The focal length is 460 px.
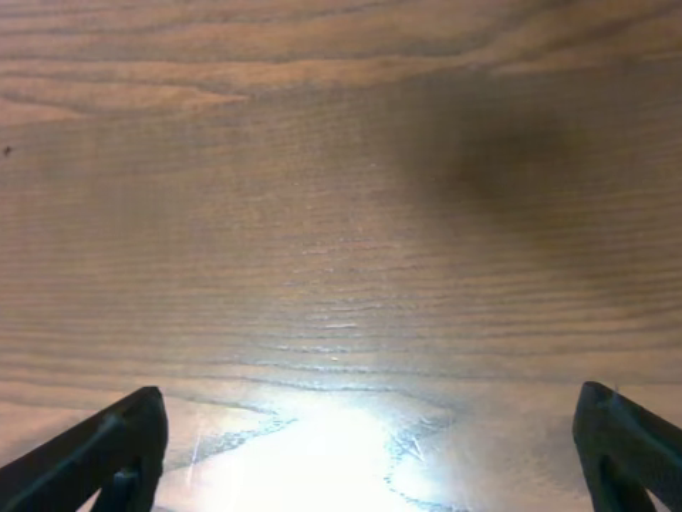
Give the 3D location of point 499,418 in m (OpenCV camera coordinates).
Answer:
(0.081, 0.083, 0.230)

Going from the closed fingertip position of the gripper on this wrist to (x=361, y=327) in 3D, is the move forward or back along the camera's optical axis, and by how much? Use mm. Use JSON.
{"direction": "forward", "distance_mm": 153}

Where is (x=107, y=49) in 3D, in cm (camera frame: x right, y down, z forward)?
(-14.6, -13.0, 29.5)

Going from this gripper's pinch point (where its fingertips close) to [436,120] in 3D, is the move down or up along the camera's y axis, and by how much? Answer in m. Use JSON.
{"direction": "up", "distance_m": 0.109}

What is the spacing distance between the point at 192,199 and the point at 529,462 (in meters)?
0.231

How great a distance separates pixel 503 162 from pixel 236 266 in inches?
6.19

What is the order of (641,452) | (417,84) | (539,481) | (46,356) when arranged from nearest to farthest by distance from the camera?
(641,452) < (539,481) < (417,84) < (46,356)

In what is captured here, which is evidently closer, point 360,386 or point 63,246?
point 360,386

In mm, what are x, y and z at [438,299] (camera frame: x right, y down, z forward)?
(51, 23, 241)

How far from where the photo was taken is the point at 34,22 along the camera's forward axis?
1.009 ft

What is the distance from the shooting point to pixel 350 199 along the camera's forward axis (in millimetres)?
255

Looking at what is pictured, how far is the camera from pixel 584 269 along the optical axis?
22.7 centimetres

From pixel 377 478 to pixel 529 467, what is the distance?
0.077 metres

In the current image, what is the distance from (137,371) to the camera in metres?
0.271

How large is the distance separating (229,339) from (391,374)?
3.63 inches

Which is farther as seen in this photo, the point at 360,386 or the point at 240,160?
the point at 240,160

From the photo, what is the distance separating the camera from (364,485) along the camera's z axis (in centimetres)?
24.0

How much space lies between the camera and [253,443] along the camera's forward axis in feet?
0.833

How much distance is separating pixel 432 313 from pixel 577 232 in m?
0.085

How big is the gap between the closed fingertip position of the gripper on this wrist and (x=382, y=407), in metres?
0.155

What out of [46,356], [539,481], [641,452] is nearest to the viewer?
[641,452]

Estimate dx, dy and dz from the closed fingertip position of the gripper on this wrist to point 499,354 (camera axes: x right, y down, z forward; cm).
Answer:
(7.6, 1.6, 13.7)

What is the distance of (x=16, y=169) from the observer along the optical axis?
30.0 cm

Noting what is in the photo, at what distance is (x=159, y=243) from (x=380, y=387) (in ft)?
0.496

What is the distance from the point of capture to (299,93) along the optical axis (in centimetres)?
26.7

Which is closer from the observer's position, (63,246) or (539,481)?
(539,481)

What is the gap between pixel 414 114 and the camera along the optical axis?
0.252 metres
